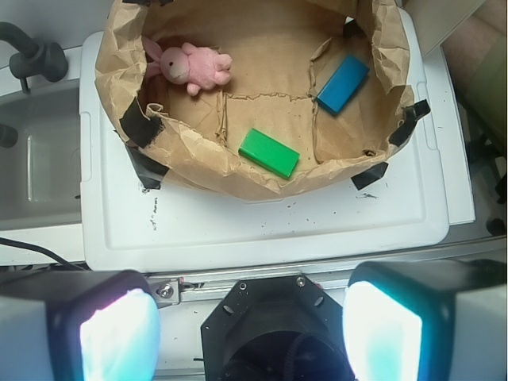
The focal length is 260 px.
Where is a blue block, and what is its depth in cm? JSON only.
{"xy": [343, 85], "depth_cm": 28.0}
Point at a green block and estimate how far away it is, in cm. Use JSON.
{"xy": [270, 153], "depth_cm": 28.1}
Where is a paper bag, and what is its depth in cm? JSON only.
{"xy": [120, 80], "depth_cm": 18.9}
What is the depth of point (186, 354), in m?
0.280
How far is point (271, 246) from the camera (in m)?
0.287
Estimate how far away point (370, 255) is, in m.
0.287
